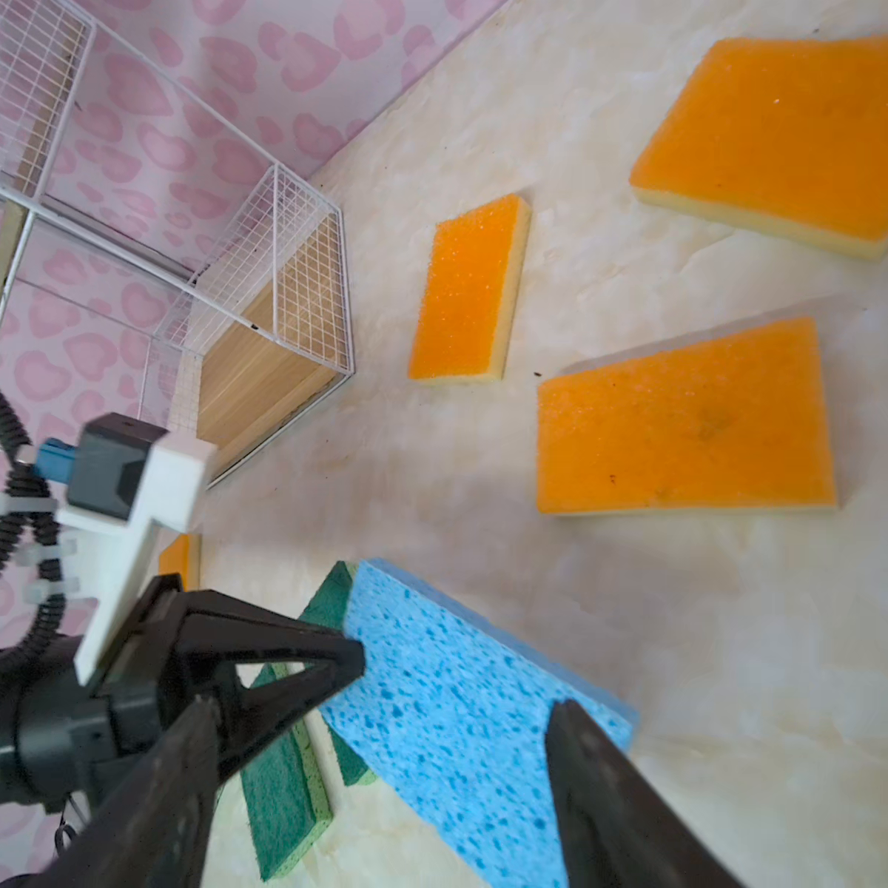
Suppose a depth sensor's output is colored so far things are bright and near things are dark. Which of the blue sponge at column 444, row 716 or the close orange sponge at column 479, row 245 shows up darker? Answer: the blue sponge
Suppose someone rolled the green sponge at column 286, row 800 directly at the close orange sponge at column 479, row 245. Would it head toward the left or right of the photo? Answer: right
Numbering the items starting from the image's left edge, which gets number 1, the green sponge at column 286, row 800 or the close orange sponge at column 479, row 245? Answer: the green sponge
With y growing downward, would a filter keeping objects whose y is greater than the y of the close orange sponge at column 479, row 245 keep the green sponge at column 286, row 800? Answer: yes
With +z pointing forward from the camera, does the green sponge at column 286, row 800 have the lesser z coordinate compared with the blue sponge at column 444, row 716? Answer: no
